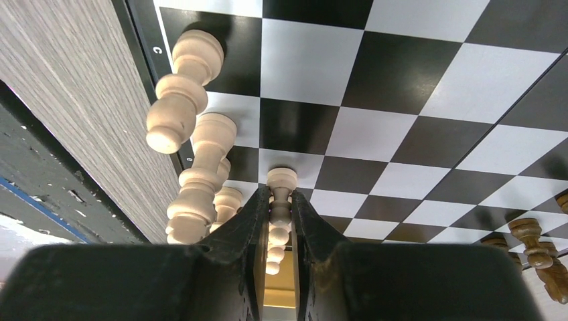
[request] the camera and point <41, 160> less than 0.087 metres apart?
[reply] no
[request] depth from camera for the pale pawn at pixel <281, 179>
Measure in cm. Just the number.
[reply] 15.1
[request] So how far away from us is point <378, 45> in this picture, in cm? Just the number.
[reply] 9.3
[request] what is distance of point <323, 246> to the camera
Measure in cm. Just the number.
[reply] 7.6
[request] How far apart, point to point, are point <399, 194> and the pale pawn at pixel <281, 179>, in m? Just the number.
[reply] 0.068
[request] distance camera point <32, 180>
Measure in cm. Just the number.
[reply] 21.5
